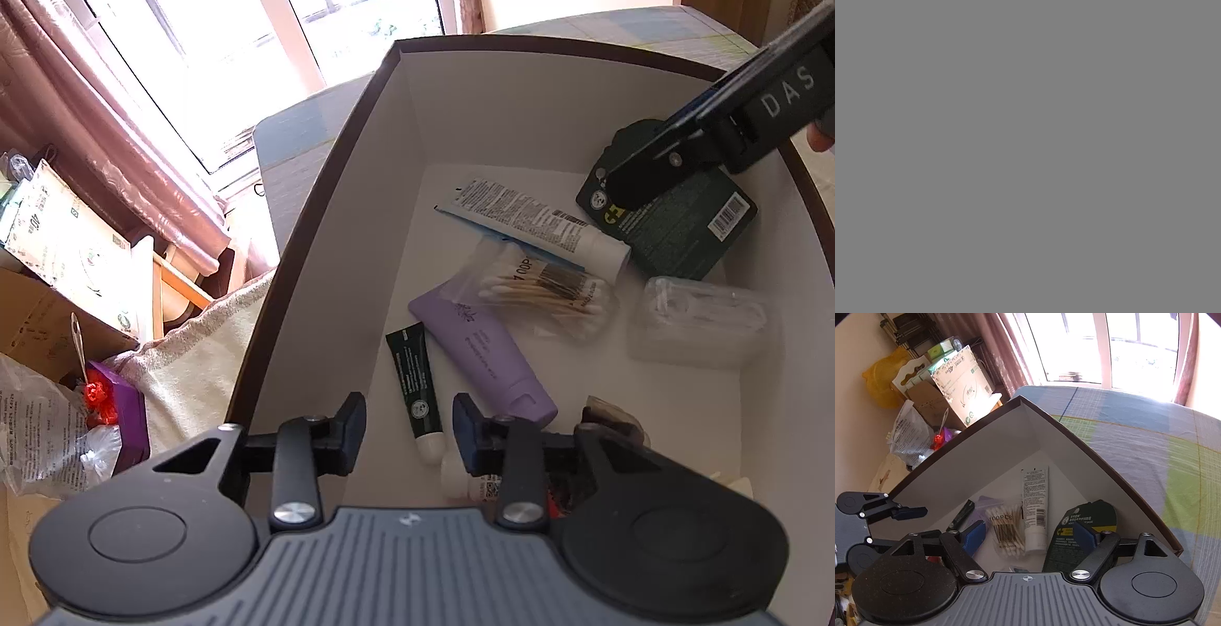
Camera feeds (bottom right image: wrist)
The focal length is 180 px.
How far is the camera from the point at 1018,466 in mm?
310

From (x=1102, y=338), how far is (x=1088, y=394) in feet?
3.55

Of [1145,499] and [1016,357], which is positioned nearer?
[1145,499]

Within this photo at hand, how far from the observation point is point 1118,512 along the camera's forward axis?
0.547ft

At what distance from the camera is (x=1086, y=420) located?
324 millimetres

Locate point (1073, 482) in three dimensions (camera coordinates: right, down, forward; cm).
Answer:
(6.7, 0.3, 25.4)

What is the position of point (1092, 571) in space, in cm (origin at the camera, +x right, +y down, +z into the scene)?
(2.5, 3.5, 6.0)

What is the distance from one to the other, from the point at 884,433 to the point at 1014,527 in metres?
1.47

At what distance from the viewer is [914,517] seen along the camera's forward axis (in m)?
0.22

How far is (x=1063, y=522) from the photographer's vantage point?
0.22 meters

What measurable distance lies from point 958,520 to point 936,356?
1117 mm

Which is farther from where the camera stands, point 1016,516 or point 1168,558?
point 1016,516

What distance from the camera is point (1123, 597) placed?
0.04 metres

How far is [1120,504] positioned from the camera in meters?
0.15

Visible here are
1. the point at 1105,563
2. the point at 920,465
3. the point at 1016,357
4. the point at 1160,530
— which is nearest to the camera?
the point at 1105,563

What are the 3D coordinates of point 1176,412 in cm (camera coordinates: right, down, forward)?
(32.2, -14.7, 27.0)

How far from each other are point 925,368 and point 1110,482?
120.6 centimetres

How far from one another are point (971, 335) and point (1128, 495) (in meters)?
1.63

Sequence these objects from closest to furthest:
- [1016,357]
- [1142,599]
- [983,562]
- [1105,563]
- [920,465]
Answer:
[1142,599], [1105,563], [920,465], [983,562], [1016,357]

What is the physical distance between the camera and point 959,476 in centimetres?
26.3

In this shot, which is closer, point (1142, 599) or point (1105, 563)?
point (1142, 599)

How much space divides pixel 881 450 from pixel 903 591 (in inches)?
61.93

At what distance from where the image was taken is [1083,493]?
0.805ft
